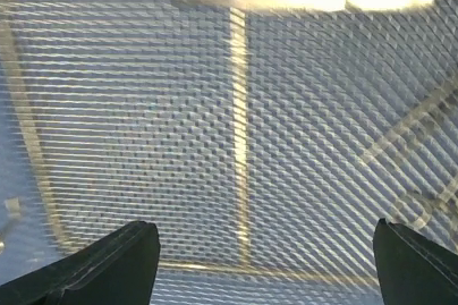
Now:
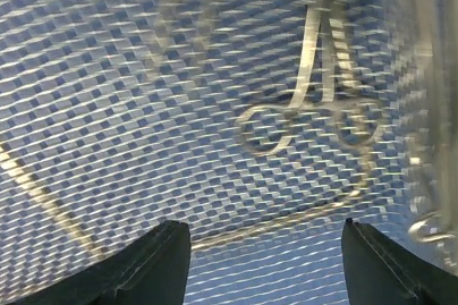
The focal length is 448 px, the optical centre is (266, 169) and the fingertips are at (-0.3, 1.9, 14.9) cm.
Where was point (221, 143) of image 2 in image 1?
[377, 209]
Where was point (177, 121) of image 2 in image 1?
[360, 186]
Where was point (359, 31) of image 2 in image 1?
out of view
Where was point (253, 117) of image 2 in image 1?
[405, 200]
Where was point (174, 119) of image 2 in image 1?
[359, 184]
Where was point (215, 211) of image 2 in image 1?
[344, 255]
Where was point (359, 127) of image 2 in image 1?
out of view
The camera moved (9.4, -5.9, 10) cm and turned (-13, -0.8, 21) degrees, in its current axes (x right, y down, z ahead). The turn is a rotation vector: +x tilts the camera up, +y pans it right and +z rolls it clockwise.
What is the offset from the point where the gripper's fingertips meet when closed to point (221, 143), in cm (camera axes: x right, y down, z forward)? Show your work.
Match in image 1: (377, 209)
Lens distortion: small
With the camera's turn undone = (377, 209) rotated by (13, 0.8, -21) degrees = (374, 64)
Shift in x = 374 - 221 = 153 px
Pixels from centre = 374 - 266 = 108 px
Depth = (focal length × move right - pixels from centre × move ahead) / shift = (448 × 9.4 - 108 × 10) / 153 = (4211.2 - 1080) / 153 = 3131.2 / 153 = 20.5 cm
Right of the camera = (x - centre x) × depth / focal length = (221 - 266) × 20.5 / 448 = -2.1 cm
Down from the camera = (y - centre y) × depth / focal length = (143 - 169) × 20.5 / 448 = -1.2 cm
Offset = (right, down, depth) - fingertips = (-2.1, -1.2, 20.5) - (-0.3, 1.9, 14.9) = (-1.8, -3.1, 5.6) cm
Between the fingers? no
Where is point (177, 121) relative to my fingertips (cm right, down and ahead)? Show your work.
Match in image 1: (360, 186)
Lens distortion: small
With the camera's turn undone = (360, 186) rotated by (13, 0.8, -21) degrees = (350, 48)
Shift in x = 350 - 177 = 173 px
Pixels from centre = 350 - 266 = 84 px
Depth = (focal length × move right - pixels from centre × move ahead) / shift = (448 × 9.4 - 84 × 10) / 173 = (4211.2 - 840) / 173 = 3371.2 / 173 = 19.5 cm
Right of the camera = (x - centre x) × depth / focal length = (177 - 266) × 19.5 / 448 = -3.9 cm
Down from the camera = (y - centre y) × depth / focal length = (121 - 169) × 19.5 / 448 = -2.1 cm
Offset = (right, down, depth) - fingertips = (-3.9, -2.1, 19.5) - (-0.3, 1.9, 14.9) = (-3.6, -4.0, 4.6) cm
Between the fingers? no
